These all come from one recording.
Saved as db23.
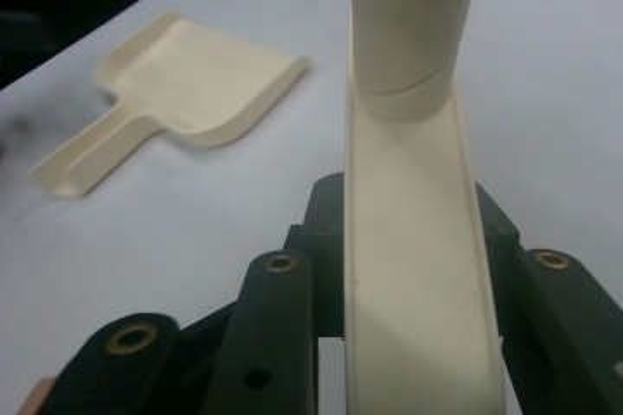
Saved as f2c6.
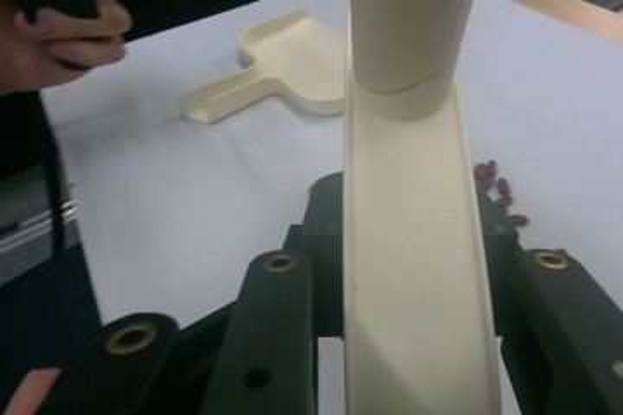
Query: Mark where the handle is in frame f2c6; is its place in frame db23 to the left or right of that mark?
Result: left
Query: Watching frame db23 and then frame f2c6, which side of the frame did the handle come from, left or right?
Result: left
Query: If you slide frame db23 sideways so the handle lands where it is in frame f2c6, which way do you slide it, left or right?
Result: right
